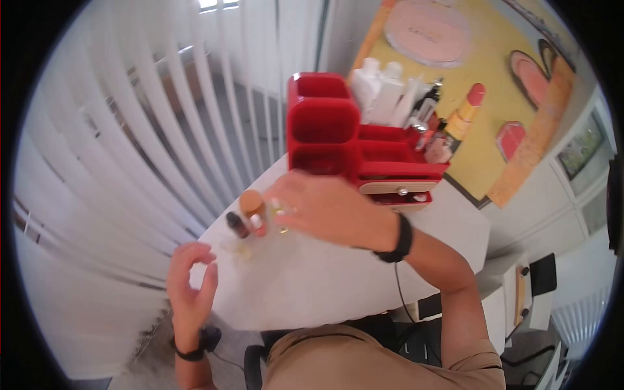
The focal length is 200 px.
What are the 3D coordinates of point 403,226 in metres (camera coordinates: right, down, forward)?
(0.107, 0.029, 0.238)

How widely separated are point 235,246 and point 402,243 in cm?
33.6

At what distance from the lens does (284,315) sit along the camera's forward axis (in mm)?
370

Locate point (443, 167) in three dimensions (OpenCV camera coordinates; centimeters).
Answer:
(27.7, -8.3, 37.7)

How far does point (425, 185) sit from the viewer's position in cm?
41.1

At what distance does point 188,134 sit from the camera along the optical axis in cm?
52.5

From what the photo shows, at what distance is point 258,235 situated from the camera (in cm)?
41.7

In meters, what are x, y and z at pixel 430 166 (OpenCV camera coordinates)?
(0.237, -0.081, 0.374)

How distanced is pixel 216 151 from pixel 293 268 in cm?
57.9

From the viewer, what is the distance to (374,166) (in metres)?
0.35

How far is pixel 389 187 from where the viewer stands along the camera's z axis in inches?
15.67

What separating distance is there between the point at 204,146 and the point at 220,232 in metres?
0.40

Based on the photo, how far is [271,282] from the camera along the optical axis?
0.39 meters

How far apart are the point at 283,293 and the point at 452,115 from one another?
881mm

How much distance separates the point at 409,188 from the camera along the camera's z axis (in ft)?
1.34

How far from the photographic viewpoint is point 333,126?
1.042 feet
